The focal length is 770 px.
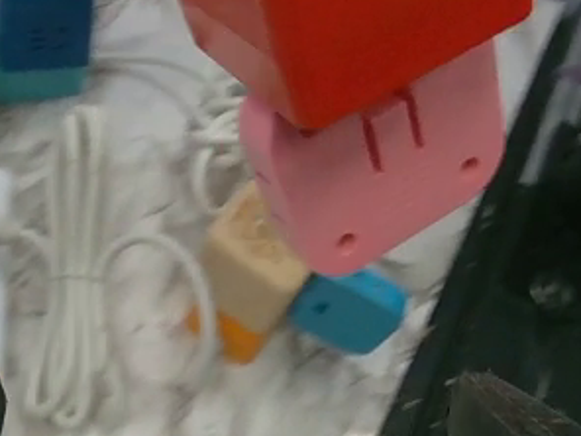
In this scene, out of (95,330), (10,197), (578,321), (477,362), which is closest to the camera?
(95,330)

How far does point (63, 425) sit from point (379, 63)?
1.000 ft

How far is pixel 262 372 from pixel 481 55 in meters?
0.309

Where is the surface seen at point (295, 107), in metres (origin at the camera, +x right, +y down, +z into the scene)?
(0.001, -0.021, 0.153)

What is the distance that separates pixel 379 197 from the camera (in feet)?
0.641

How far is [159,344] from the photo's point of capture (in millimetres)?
452

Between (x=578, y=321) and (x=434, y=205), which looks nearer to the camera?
(x=434, y=205)

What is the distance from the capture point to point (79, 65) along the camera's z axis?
50.9cm

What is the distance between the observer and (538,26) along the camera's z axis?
0.770 metres

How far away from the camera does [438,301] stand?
0.537 m

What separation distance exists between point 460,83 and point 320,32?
60 millimetres

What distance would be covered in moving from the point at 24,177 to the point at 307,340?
0.685 feet

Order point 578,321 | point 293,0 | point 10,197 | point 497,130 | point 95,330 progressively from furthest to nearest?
point 578,321 > point 10,197 > point 95,330 > point 497,130 > point 293,0

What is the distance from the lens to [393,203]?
19.9cm

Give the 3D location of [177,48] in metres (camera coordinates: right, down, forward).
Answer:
(-0.087, -0.129, 0.600)

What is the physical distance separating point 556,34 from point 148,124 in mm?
437

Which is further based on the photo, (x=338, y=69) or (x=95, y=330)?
(x=95, y=330)

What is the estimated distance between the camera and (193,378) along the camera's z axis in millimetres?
447

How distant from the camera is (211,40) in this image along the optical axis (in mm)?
177

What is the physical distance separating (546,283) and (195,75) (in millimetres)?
303

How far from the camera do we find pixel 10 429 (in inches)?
15.58

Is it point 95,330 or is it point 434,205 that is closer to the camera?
point 434,205

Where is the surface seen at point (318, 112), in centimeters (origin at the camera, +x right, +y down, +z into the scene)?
(0.5, -2.0, 15.4)
